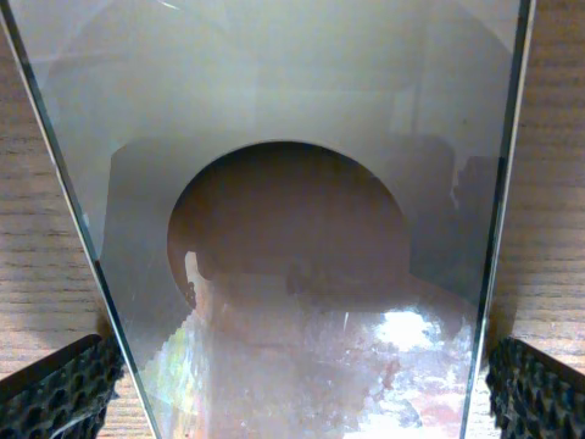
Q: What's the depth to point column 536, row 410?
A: 80mm
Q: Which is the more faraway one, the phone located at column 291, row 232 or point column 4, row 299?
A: Point column 4, row 299
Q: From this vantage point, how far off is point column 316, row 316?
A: 80mm
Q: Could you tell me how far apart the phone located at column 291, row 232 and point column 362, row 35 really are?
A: 34mm
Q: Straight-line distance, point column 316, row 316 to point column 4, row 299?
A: 72mm
